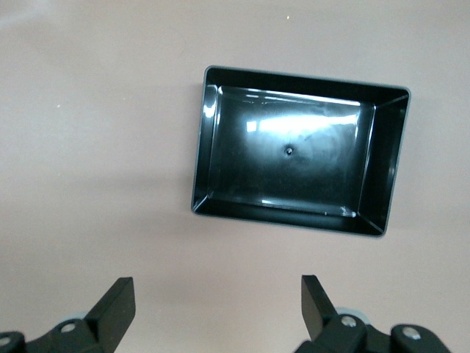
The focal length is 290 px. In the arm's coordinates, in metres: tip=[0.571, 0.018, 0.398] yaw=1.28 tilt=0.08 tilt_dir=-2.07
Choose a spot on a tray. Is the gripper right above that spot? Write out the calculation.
Tray: at (297, 151)
Going straight down, the gripper lands at: (244, 187)
Offset right in the image ≈ 0.102 m
Offset up in the image ≈ 0.070 m
Image right, in the arm's axes = (cos(yaw), sin(yaw)) = (cos(1.28), sin(1.28)) = (0.287, 0.958)
Image up, in the arm's axes = (-sin(yaw), cos(yaw)) = (-0.958, 0.287)
Move = offset right · image right + offset up · image up = 0.102 · (0.287, 0.958) + 0.070 · (-0.958, 0.287) = (-0.038, 0.118) m
Target = tip + move = (0.571, 0.018) + (-0.038, 0.118) = (0.533, 0.136) m
Distance to move = √((-0.038)² + 0.118²) = 0.124 m
Lined up (within 0.02 m)? 0.124 ≥ 0.02, so no
